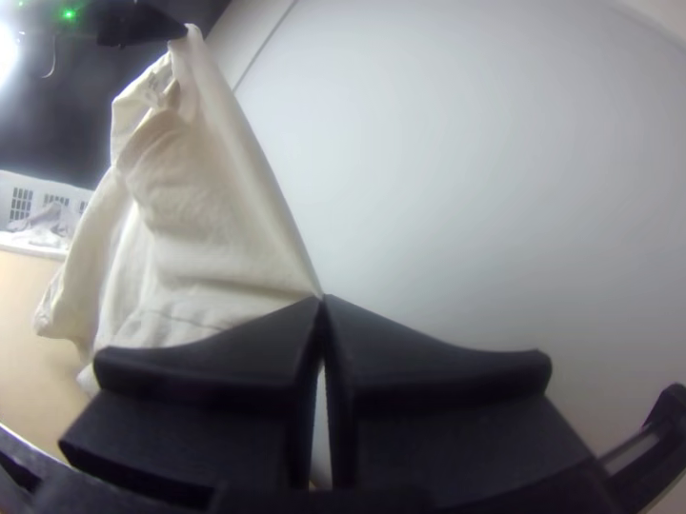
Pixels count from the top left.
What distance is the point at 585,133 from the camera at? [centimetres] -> Roughly 43.8 centimetres from the viewpoint.
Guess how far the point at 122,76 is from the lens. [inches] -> Maybe 38.9 inches.
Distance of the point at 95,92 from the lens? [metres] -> The camera is 0.939 metres from the point at 95,92.
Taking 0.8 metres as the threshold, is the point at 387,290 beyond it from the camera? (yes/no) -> No
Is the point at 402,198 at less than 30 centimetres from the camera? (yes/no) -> No
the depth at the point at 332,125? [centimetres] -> Somewhere near 73.2 centimetres.
